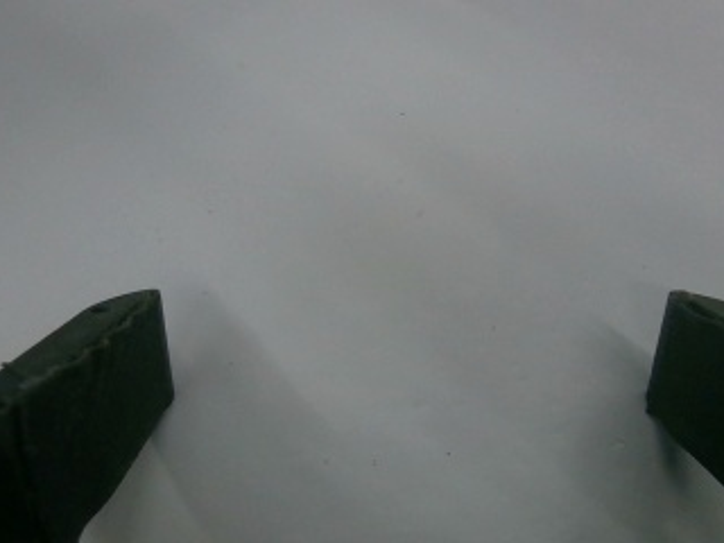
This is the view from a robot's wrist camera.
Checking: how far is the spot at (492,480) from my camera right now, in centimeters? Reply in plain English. The distance from the camera to the spot at (492,480) is 10.6 cm.
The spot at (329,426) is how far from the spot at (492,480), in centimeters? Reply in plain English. The estimated distance from the spot at (329,426) to the spot at (492,480) is 3.7 cm.
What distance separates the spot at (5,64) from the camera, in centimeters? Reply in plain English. From where the picture was taken, the spot at (5,64) is about 15.2 cm away.
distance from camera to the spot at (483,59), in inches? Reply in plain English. From where the picture was taken, the spot at (483,59) is about 5.6 in away.
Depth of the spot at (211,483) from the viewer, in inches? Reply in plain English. Seen from the camera, the spot at (211,483) lies at a depth of 4.3 in.
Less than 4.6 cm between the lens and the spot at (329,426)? no
